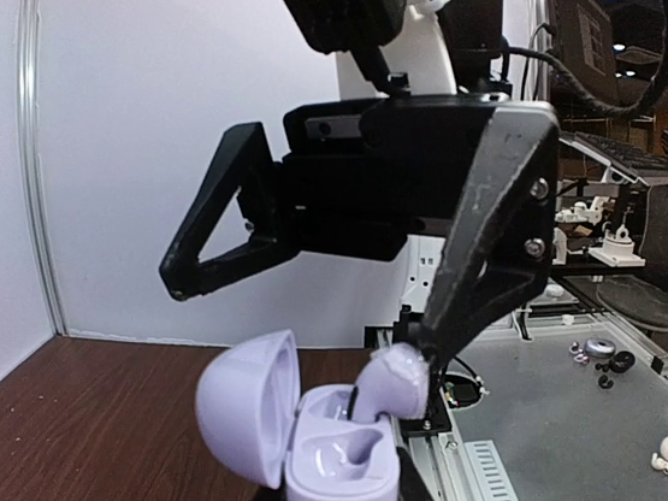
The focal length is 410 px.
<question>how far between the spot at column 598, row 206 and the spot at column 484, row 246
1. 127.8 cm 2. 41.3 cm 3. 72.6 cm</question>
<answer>1</answer>
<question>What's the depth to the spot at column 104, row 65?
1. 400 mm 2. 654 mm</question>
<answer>2</answer>
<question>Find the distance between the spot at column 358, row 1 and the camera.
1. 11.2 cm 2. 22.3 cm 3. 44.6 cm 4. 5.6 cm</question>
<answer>1</answer>
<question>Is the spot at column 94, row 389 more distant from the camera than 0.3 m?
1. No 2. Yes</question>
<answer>2</answer>
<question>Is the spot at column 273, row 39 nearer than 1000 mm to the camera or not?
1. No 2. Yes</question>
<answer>2</answer>
